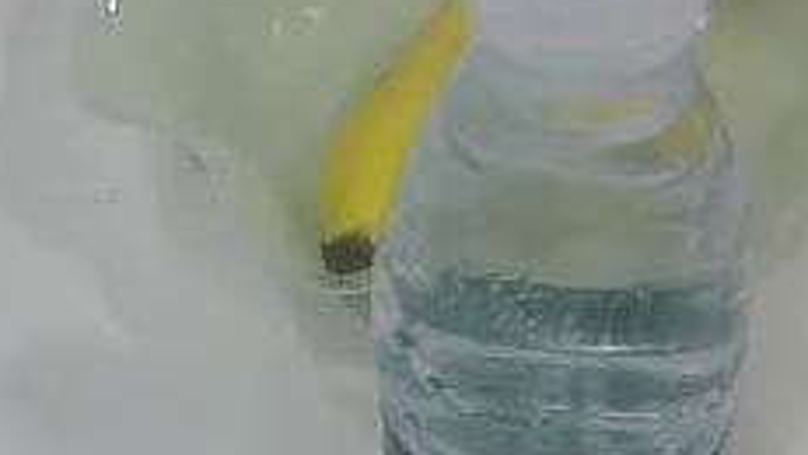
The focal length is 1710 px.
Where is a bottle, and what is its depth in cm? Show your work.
Pixel: (557, 260)
Endpoints: (376, 297), (743, 297)
Apparent size = 743 - 376 = 367 px
Physical size ~ 5.5 cm
Depth = focal length * physical size / apparent size = 1710 * 5.5 / 367 = 25.6 cm
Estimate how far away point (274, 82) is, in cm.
44.3
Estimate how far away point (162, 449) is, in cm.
37.5
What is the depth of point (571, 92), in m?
0.22
